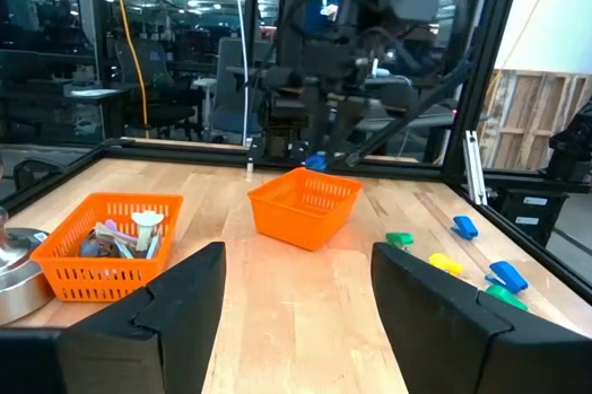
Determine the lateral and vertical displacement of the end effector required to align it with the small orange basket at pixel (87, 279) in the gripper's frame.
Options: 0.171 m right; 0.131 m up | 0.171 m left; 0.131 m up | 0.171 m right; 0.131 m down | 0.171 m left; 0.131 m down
0.171 m left; 0.131 m down
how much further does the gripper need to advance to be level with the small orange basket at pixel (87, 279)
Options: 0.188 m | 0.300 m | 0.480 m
0.188 m
